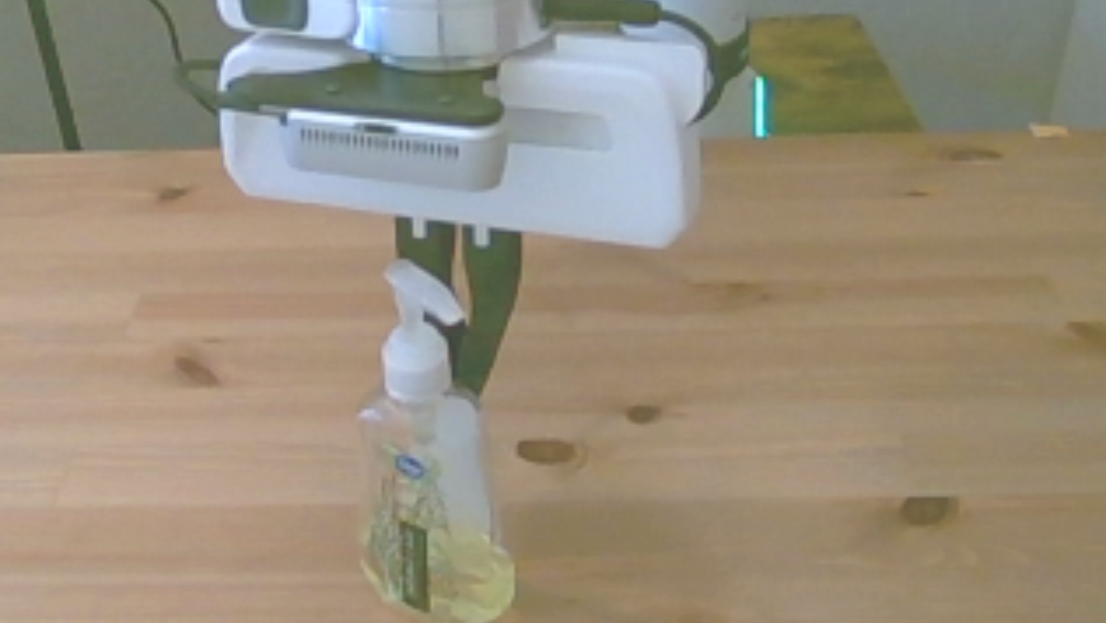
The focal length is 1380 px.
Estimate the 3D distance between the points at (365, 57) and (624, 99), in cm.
10.6
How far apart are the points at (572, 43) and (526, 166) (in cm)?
5.1
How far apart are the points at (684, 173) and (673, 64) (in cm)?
4.2
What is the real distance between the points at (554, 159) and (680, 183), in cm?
4.9
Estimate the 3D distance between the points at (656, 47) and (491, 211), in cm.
9.4
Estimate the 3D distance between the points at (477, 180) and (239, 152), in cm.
10.7
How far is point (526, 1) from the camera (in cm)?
50.5
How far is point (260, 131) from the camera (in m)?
0.572
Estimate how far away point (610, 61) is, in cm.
50.5
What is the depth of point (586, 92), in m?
0.512
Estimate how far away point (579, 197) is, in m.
0.533
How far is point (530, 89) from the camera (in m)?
0.520
